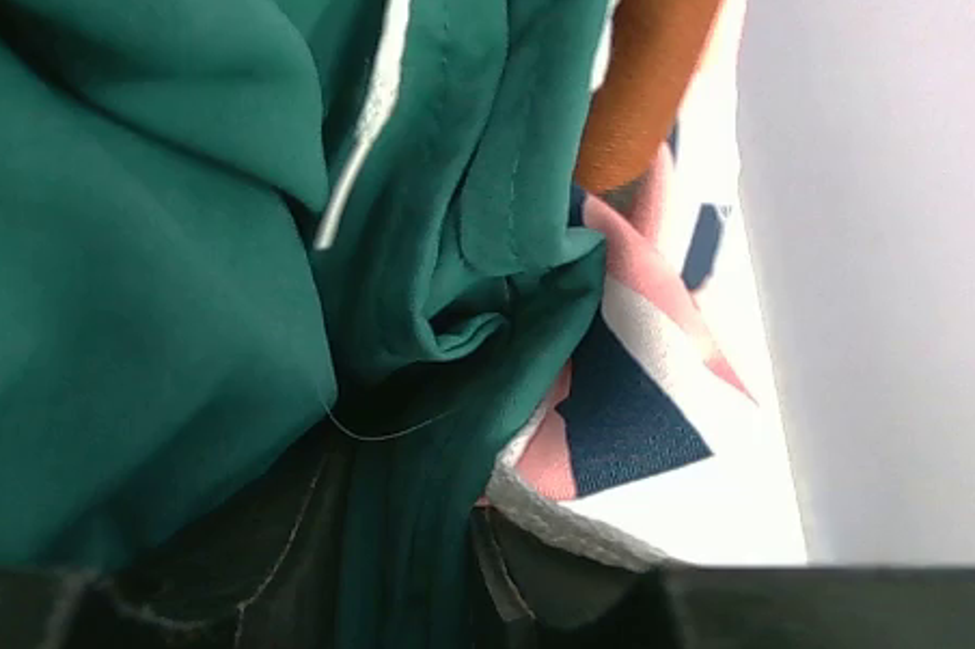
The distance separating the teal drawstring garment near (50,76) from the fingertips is 8.2 cm.
